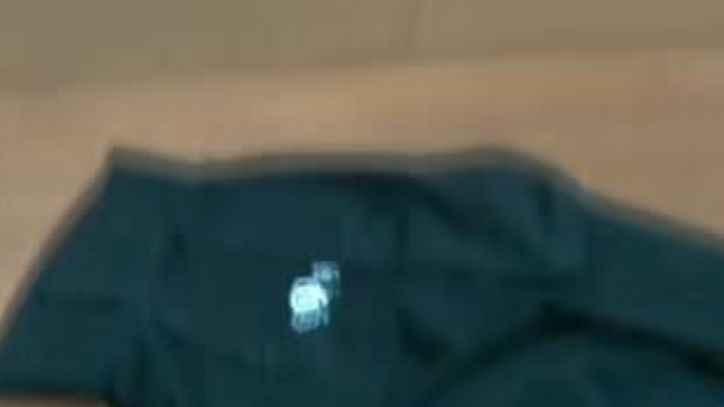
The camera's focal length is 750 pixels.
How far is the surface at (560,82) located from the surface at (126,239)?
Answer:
0.465 m
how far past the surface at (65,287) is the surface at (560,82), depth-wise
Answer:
0.315 m
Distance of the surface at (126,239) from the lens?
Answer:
0.472 m
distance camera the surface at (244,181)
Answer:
0.538 m
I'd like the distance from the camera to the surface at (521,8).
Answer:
0.753 m
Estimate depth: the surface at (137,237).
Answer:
0.475 m
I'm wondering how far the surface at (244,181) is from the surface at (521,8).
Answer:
0.372 m
